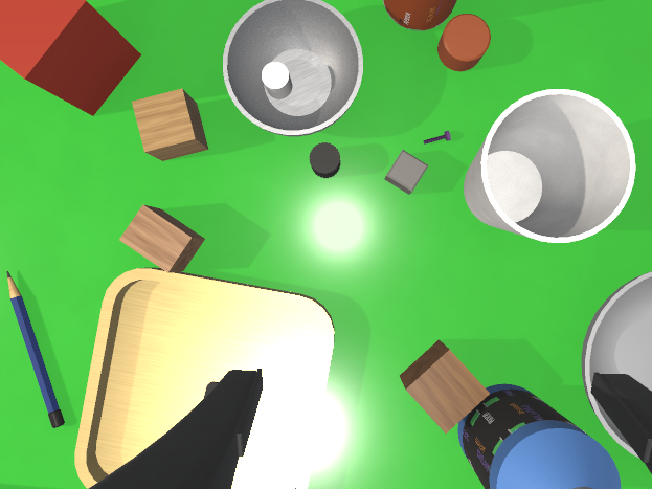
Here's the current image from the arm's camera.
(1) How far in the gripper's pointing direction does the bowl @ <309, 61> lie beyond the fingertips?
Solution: About 31 cm, forward only.
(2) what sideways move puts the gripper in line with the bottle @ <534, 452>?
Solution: That's 8 cm to the right.
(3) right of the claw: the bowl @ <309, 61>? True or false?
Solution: False
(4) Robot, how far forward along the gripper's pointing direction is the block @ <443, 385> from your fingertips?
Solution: 21 cm more.
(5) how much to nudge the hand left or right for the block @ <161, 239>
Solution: 14 cm to the left or so.
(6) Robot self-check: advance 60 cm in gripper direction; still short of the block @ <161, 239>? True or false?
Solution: False
